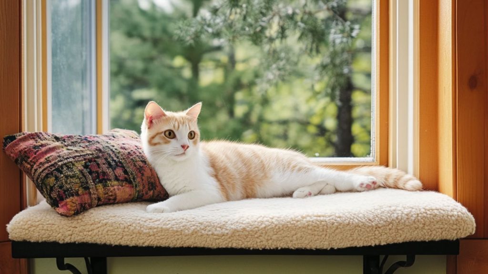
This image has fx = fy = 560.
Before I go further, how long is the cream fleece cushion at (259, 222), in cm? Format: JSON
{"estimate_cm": 77.8}
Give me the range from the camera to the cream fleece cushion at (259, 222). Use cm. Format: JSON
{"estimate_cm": 94.1}
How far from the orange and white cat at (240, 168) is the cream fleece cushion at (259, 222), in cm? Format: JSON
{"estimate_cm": 27.3}
